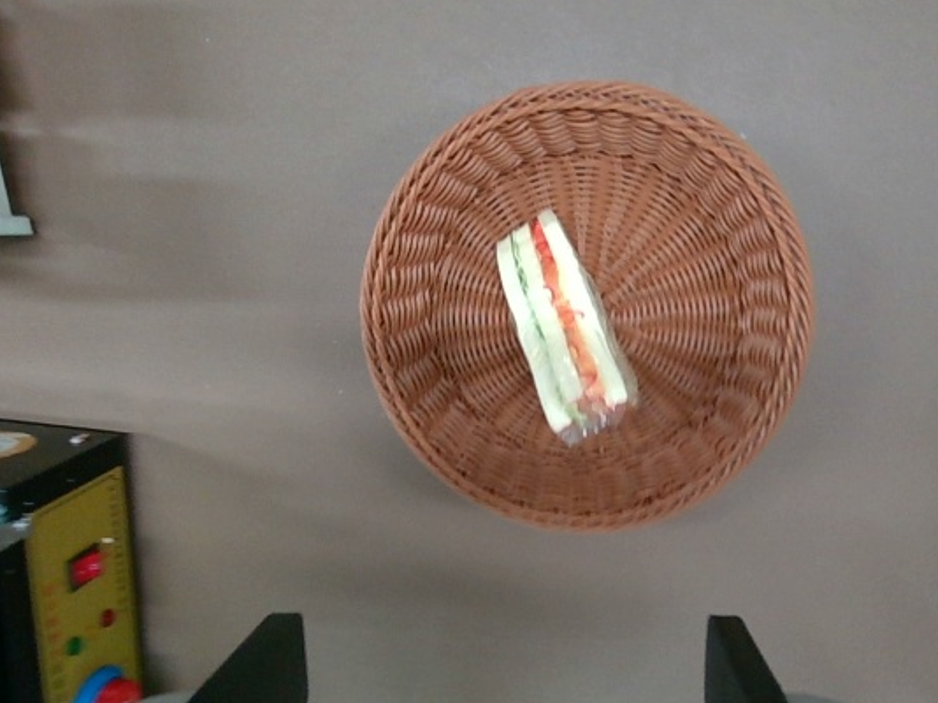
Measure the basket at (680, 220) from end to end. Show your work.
Actual size ~ 28.9 cm
Endpoints: (362, 306), (810, 306)
Apparent size = 810 - 362 = 448 px
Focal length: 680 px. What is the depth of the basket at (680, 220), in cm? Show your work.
Depth = focal length * actual size / apparent size = 680 * 28.9 / 448 = 43.9 cm
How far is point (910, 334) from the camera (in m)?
0.49
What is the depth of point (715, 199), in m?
0.45
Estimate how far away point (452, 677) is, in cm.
58.6
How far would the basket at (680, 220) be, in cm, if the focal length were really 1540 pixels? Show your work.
Depth = focal length * actual size / apparent size = 1540 * 28.9 / 448 = 99.3 cm
